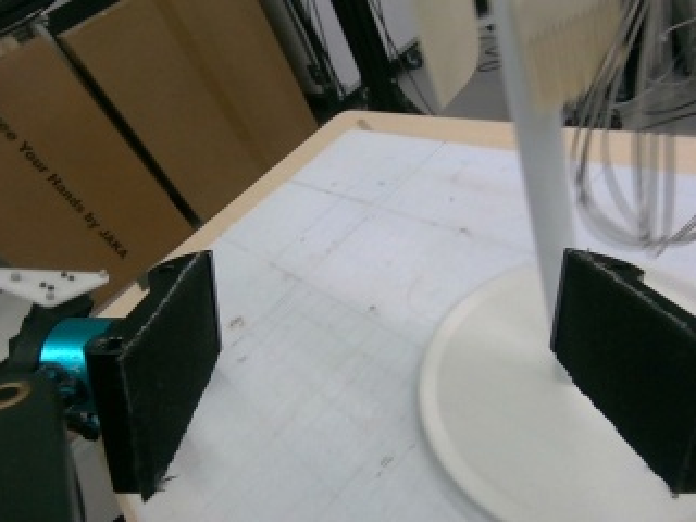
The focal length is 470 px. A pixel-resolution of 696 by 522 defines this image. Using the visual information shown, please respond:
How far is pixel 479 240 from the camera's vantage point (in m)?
0.446

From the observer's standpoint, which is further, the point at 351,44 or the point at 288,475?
the point at 351,44

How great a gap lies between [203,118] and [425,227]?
1718 mm

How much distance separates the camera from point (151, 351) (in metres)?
0.074

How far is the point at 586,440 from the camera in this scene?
0.277m

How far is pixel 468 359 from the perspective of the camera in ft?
1.137

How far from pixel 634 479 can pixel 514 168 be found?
32.8 cm

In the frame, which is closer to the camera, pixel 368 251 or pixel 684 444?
pixel 684 444

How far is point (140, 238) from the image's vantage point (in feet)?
6.537

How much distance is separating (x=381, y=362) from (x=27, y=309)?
2.227 m

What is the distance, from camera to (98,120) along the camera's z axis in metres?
1.763

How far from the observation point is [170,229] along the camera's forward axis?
2060 millimetres

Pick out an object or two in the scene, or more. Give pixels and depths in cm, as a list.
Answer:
- pole [547, 164]: 20.4 cm

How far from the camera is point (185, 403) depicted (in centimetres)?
8.4

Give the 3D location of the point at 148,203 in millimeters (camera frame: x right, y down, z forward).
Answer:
(-840, -244, 1969)

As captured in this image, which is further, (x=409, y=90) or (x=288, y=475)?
(x=409, y=90)

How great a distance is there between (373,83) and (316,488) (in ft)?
4.622

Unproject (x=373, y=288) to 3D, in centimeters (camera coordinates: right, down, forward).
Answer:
(2.4, 2.6, 45.6)
